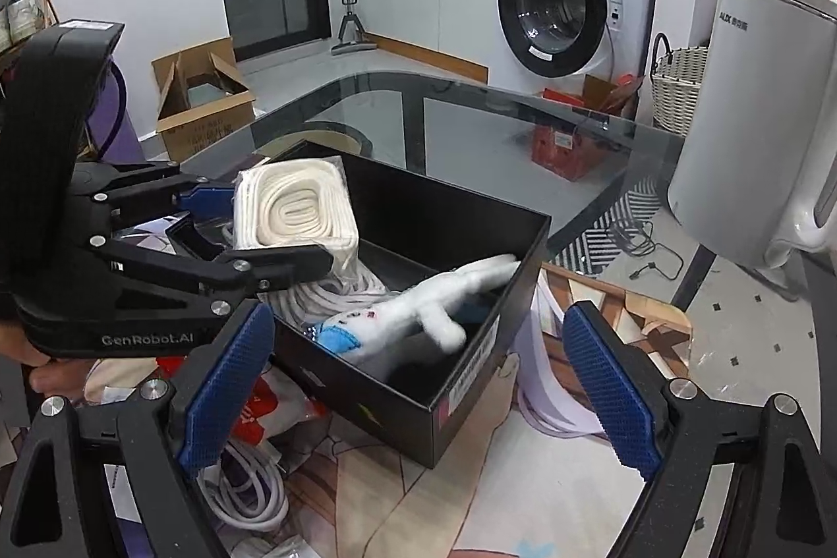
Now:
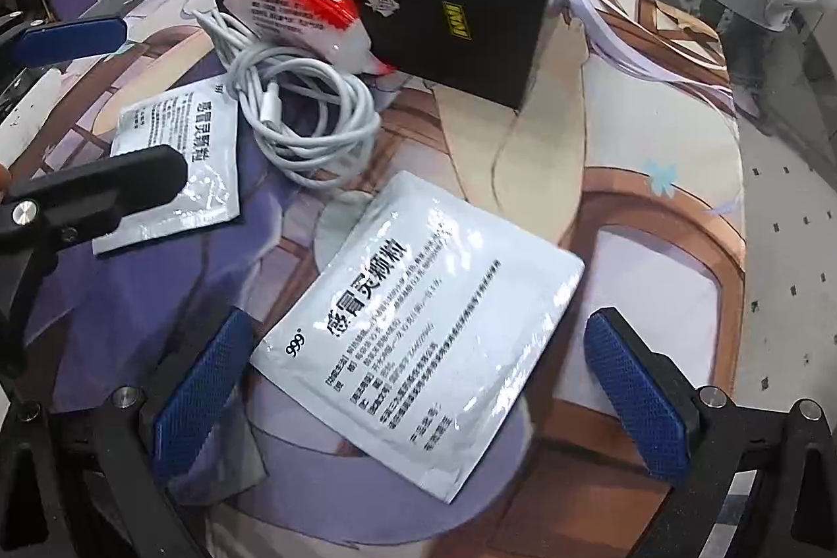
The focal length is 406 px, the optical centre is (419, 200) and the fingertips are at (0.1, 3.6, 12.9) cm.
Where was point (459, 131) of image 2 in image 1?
[351, 502]
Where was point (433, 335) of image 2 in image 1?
out of view
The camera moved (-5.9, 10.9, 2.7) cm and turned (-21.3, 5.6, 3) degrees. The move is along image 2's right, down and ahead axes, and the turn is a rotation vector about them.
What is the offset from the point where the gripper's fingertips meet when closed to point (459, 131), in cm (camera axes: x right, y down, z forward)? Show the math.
Match in image 1: (351, 502)
Lens distortion: too large to triangulate
Depth ≈ 15.9 cm
Right of the camera = (x - centre x) * depth / focal length = (459 - 419) * 15.9 / 406 = 1.6 cm
Down from the camera = (y - centre y) * depth / focal length = (131 - 200) * 15.9 / 406 = -2.7 cm
From the fingertips = (right, down, depth) - fingertips = (1.6, -2.7, 15.9) - (0.1, 3.6, 12.9) = (1.5, -6.3, 3.0) cm
Between the fingers? no
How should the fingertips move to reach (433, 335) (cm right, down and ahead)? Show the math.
Match in image 1: out of view, so can't triangulate
Depth ≈ 11.1 cm
Right of the camera ≈ 0.4 cm
Down from the camera ≈ 3.9 cm
From the fingertips = (right, down, depth) - fingertips = (0.4, 3.9, 11.1) - (0.1, 3.6, 12.9) = (0.3, 0.3, -1.8) cm
Between the fingers? yes
